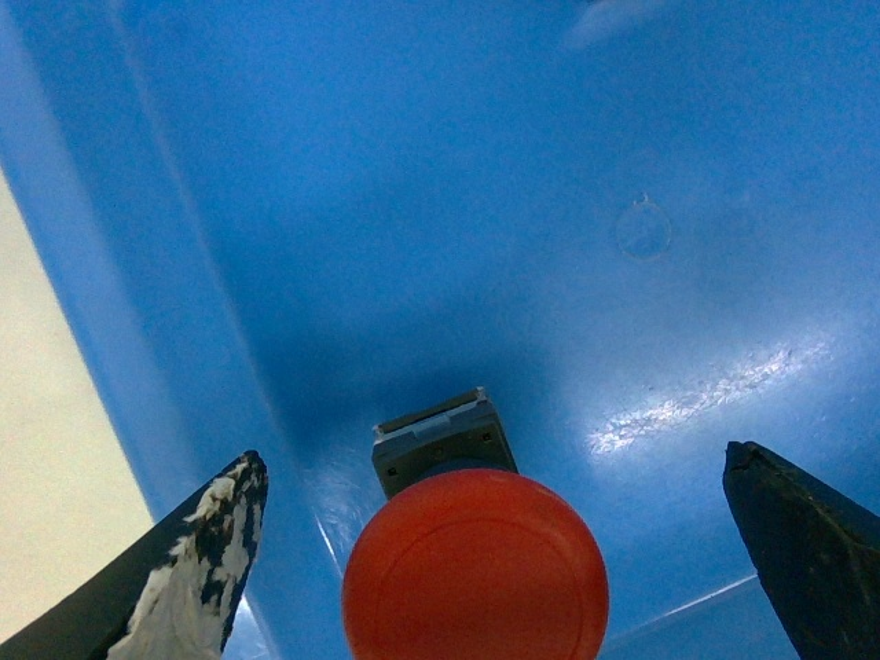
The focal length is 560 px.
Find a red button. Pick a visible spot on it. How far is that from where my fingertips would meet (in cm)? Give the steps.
Where the fingertips would meet: at (500, 470), depth ≈ 10.0 cm
Red button: at (475, 564), depth ≈ 7.8 cm
Forward = object depth − fingertip depth = 7.8 − 10.0 = -2.2 cm
Right of the fingertips ≈ -0.6 cm
Down from the fingertips ≈ 0.8 cm
Straight-line distance = √(forward² + right² + down²) = √((-2.2)² + (-0.6)² + 0.8²) = 2.4 cm
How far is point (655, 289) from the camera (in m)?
0.154
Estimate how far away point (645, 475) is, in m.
0.156
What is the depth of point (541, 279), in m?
0.151
